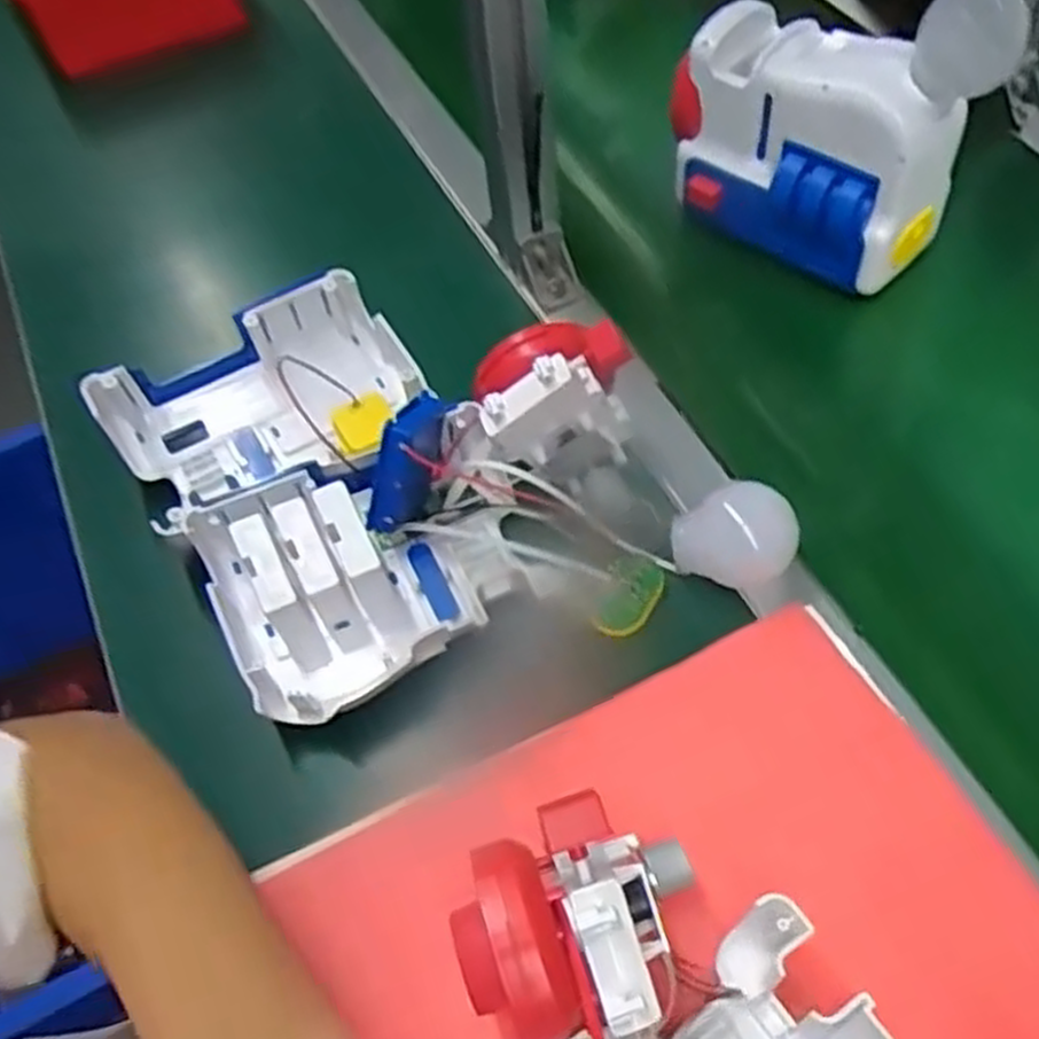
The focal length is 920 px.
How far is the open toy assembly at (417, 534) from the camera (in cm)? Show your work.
Edges: (244, 687), (783, 497)
Actual size ~ 34.8 cm
Size in pixels = sqrt((783 - 244)**2 + (687 - 497)**2) = 572 px
Depth = focal length * actual size / size in pixels = 920 * 34.8 / 572 = 56.0 cm
